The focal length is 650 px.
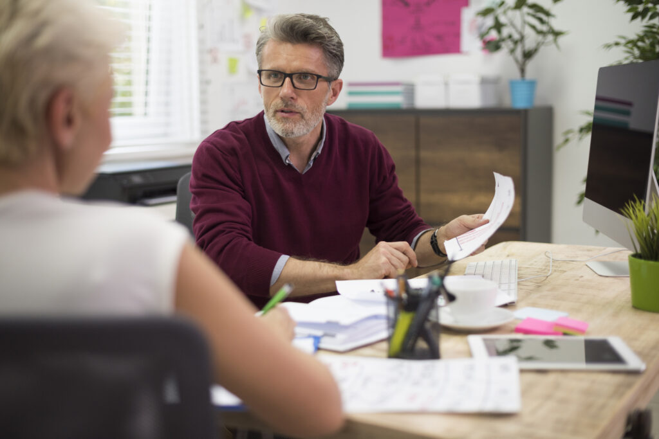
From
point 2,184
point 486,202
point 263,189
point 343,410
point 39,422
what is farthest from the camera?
point 486,202

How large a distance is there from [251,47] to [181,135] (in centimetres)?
68

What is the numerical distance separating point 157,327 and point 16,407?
12 centimetres

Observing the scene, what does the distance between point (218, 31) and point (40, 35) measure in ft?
10.3

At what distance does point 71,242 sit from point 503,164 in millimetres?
3046

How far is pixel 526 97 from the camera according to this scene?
3.46m

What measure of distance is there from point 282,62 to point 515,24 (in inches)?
82.5

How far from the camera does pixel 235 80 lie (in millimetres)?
3729

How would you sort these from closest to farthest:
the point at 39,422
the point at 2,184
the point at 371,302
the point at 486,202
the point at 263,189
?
the point at 39,422, the point at 2,184, the point at 371,302, the point at 263,189, the point at 486,202

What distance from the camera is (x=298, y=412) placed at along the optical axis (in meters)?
0.73

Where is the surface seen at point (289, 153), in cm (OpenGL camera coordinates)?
(-12, 20, -197)

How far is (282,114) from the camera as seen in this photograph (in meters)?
1.98

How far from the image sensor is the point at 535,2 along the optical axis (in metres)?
3.53

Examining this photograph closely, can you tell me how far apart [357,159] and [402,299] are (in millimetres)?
1147

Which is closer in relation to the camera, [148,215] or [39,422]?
[39,422]

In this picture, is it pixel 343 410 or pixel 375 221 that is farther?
pixel 375 221

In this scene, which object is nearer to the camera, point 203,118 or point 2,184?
point 2,184

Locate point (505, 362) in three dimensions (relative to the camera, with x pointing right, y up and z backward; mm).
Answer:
(277, -225, -1025)

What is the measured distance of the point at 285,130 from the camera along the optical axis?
1.96m

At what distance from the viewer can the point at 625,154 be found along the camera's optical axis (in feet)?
5.49

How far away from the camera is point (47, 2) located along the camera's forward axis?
621mm

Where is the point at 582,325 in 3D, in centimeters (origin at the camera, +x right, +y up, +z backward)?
(47, -20, -122)

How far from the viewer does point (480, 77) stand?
354 centimetres
